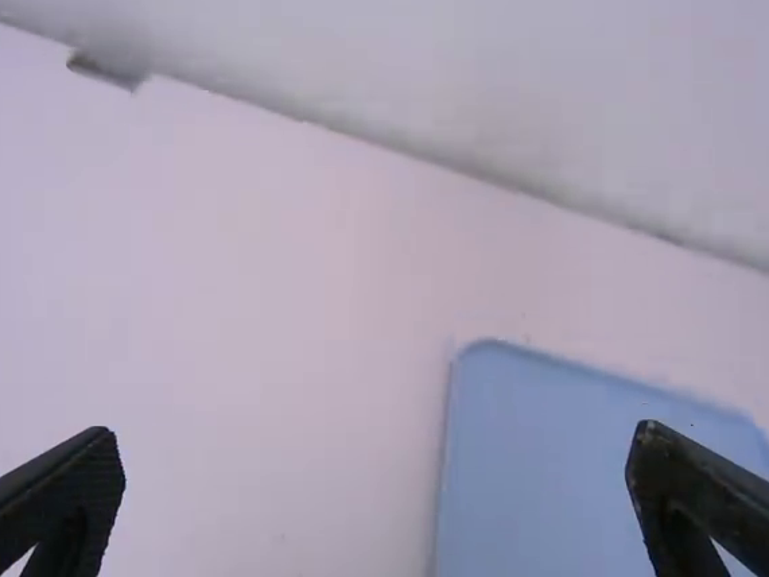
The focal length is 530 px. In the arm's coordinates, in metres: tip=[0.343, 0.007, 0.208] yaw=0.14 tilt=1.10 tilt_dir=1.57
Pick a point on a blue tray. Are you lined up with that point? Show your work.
Blue tray: at (556, 469)
Where the gripper would land if lowered straight down: below the picture
Error right in the picture ≈ 0.196 m
Error up in the picture ≈ 0.069 m
Picture right, in the arm's axes = (cos(yaw), sin(yaw)) = (cos(0.14), sin(0.14)) = (0.990, 0.140)
Picture up, in the arm's axes = (-sin(yaw), cos(yaw)) = (-0.140, 0.990)
Move = error right × picture right + error up × picture up = 0.196 × (0.990, 0.140) + 0.069 × (-0.140, 0.990) = (0.184, 0.096) m
New position = tip + move = (0.343, 0.007) + (0.184, 0.096) = (0.527, 0.103) m
Distance to move = √(0.184² + 0.096²) = 0.208 m
Lined up (within 0.02 m)? 0.208 ≥ 0.02, so no
